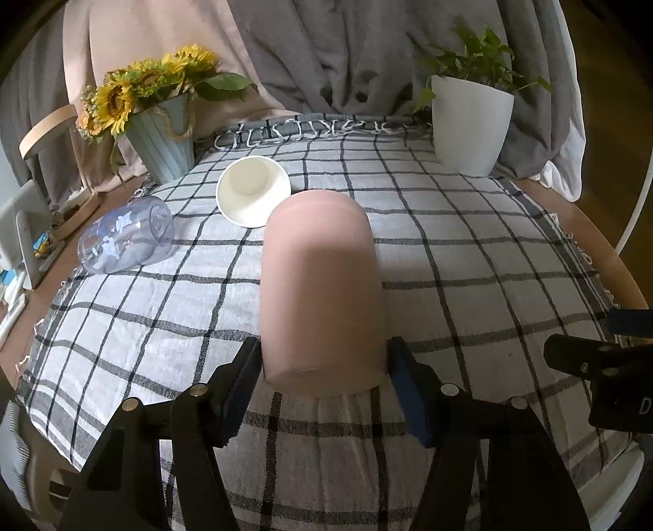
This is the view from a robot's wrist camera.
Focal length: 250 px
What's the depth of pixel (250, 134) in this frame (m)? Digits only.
0.454
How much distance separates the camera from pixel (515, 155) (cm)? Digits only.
32.4
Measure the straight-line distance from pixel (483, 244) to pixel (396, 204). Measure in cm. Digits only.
10.6
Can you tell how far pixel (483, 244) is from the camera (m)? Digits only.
0.209
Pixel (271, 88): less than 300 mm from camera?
No.
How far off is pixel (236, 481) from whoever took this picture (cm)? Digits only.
9.5
